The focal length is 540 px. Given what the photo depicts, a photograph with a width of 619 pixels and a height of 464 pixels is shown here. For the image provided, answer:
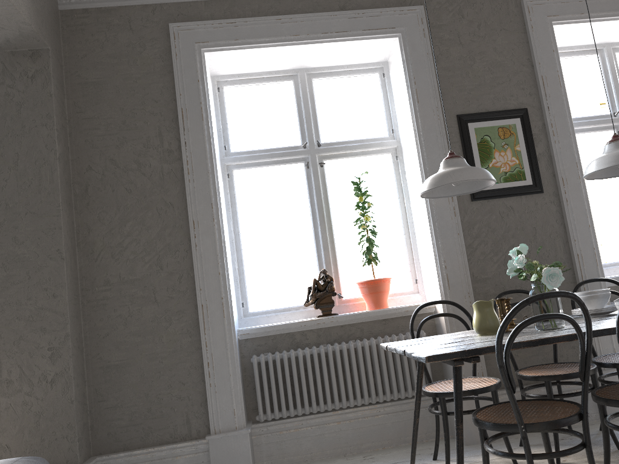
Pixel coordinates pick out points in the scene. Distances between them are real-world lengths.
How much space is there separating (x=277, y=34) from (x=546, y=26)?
6.37ft

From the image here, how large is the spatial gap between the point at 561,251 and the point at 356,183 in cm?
148

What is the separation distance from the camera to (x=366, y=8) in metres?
3.78

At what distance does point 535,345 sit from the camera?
2169 mm

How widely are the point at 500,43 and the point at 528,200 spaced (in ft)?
3.80

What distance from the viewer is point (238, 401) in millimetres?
3271

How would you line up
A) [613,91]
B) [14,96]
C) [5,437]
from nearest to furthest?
[5,437], [14,96], [613,91]

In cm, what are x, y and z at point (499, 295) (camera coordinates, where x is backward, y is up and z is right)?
(-338, -40, 105)

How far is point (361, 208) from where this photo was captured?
12.5ft

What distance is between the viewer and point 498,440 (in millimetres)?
3353

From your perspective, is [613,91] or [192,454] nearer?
[192,454]

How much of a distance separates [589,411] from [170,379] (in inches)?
106

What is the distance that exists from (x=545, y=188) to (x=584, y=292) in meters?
1.11

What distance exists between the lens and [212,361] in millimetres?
3281

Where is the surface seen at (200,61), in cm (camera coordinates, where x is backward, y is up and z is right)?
(-357, 114, -88)

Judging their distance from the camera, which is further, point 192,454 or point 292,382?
point 292,382

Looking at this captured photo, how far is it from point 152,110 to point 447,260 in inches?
85.6

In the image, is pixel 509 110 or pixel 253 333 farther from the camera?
pixel 509 110

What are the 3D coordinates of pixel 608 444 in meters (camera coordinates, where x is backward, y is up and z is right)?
(-2.34, -0.93, 1.20)

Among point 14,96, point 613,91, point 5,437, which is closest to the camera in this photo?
point 5,437

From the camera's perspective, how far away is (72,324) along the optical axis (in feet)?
10.2

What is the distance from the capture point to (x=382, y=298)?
3667 millimetres

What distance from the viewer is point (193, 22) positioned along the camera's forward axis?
11.8 ft
